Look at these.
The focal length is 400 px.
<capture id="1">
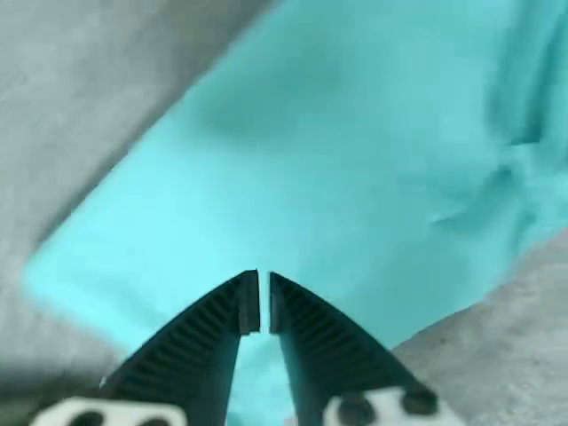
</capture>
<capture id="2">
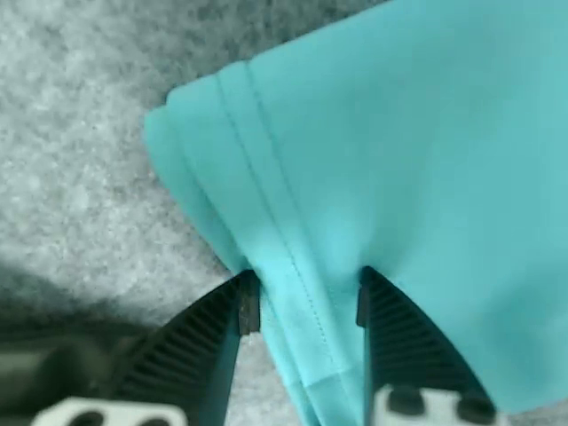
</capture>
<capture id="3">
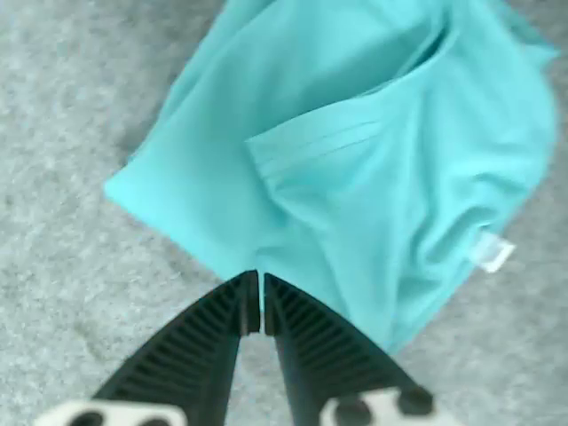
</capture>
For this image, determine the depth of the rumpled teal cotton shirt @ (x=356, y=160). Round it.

19 centimeters

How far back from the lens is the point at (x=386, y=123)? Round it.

18 centimeters

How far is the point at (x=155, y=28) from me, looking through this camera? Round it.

18 centimeters

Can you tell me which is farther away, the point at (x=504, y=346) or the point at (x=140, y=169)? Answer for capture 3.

the point at (x=504, y=346)

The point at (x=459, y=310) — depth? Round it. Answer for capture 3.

20 centimeters

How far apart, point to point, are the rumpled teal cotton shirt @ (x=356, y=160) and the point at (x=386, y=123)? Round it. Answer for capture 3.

2 centimeters

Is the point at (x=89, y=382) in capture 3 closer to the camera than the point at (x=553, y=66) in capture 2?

no

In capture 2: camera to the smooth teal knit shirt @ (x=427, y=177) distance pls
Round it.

10 centimeters

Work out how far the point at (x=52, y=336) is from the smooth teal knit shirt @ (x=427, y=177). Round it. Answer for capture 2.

11 centimeters

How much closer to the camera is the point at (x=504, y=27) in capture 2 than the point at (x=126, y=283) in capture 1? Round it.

10 centimeters

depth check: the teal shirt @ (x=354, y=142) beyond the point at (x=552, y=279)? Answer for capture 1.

no

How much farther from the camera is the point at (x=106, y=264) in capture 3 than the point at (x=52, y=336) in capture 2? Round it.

10 centimeters

